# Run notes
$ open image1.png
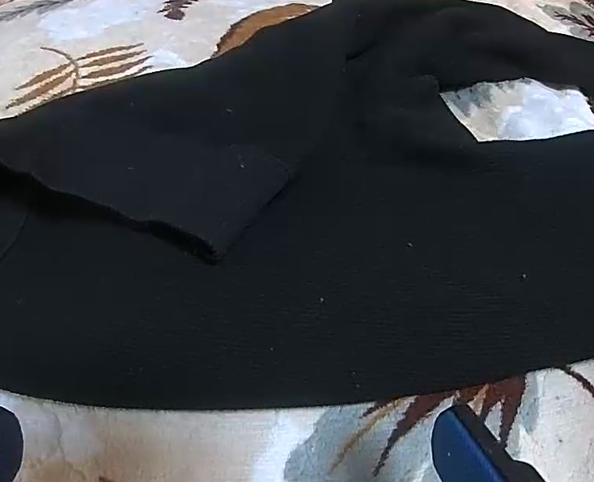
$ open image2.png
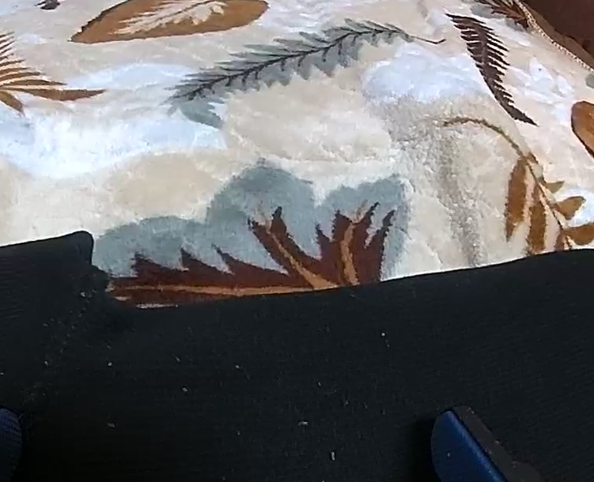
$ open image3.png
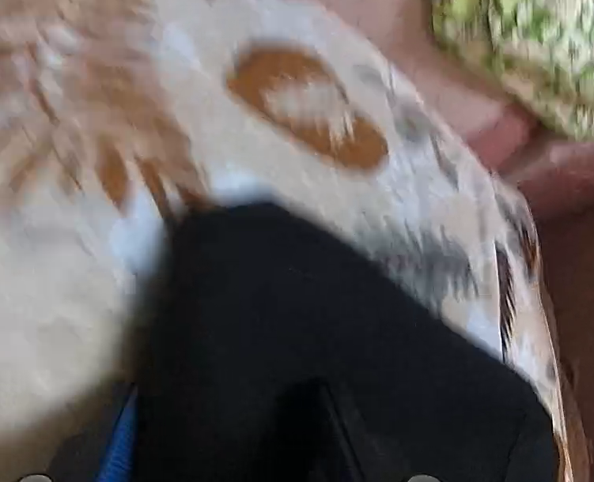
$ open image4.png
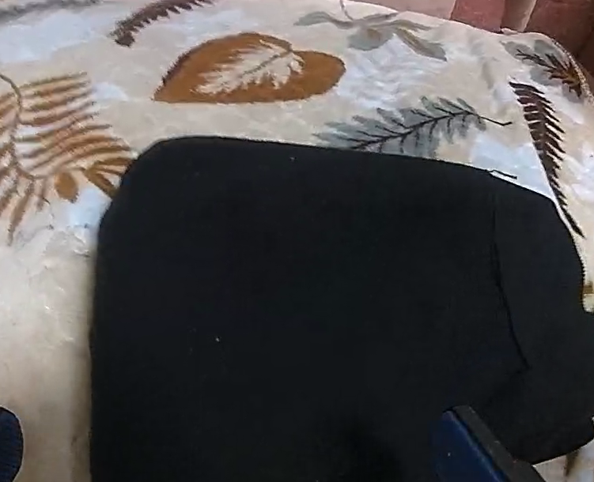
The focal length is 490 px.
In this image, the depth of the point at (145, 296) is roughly 166 mm.
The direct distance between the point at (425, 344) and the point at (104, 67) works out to 286 mm.
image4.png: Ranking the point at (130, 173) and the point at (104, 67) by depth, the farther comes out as the point at (104, 67).
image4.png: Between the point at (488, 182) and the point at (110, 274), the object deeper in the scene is the point at (488, 182).
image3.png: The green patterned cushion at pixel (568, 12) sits 408 mm from the camera.
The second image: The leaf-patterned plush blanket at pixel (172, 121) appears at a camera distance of 212 mm.
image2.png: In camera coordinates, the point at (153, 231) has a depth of 166 mm.
